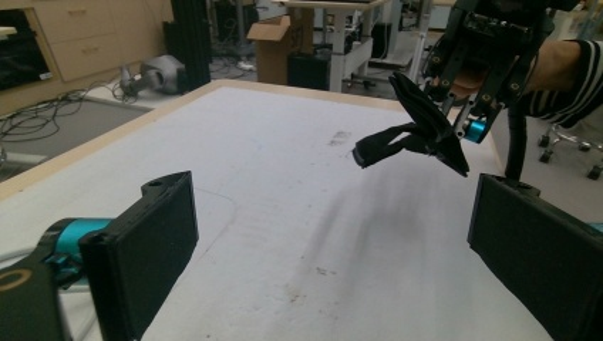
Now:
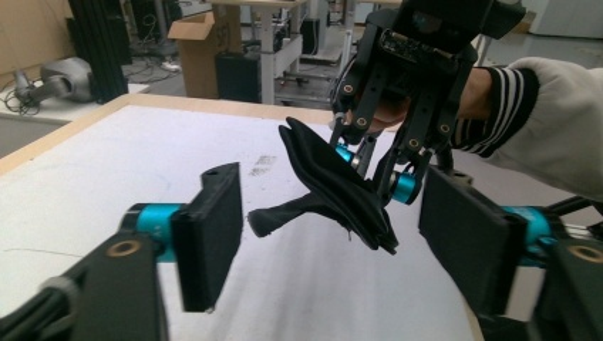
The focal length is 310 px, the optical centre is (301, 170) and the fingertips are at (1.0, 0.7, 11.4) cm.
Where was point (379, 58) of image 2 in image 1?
[462, 35]
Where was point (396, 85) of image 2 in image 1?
[476, 56]
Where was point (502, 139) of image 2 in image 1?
[587, 109]
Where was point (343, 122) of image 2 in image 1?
[431, 84]
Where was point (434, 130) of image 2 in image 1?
[505, 88]
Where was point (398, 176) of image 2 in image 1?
[471, 122]
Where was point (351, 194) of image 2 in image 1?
[438, 113]
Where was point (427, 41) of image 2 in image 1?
[505, 19]
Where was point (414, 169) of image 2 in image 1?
[486, 119]
